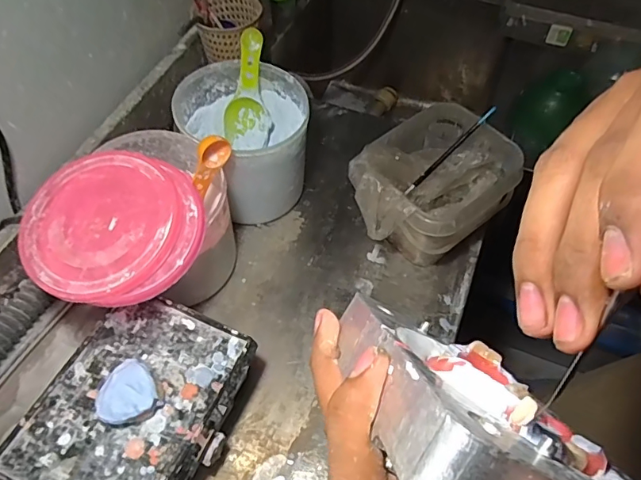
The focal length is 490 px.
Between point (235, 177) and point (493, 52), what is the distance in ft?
2.506

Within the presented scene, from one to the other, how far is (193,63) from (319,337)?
0.614 meters

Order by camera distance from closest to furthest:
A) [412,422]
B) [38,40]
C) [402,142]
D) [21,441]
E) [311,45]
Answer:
1. [412,422]
2. [21,441]
3. [38,40]
4. [402,142]
5. [311,45]

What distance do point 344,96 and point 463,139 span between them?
26.27 inches

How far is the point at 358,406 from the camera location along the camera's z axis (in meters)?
0.161

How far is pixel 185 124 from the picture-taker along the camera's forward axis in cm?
62.5

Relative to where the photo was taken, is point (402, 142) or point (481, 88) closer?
point (402, 142)

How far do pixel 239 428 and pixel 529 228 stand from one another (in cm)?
45.8

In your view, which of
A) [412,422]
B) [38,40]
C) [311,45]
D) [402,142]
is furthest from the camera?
[311,45]

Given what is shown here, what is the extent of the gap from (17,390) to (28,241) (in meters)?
0.190

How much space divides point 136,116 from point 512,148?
19.50 inches

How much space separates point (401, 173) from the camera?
62.0cm

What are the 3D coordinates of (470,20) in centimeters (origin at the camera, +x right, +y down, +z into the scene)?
(30.9, -45.4, 100.5)

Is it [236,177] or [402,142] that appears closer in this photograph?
[236,177]

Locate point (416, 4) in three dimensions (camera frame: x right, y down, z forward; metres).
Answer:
(0.202, -0.495, 1.018)

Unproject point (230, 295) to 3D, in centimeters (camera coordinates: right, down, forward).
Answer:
(-11.4, 7.1, 61.7)

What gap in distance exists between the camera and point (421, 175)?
623 mm

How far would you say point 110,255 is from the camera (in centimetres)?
45.5

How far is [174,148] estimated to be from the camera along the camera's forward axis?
57.0 centimetres

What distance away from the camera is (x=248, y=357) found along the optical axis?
0.484m

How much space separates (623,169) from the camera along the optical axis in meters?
0.125

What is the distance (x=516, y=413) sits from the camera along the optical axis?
0.513ft

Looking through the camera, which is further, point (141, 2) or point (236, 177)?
point (141, 2)
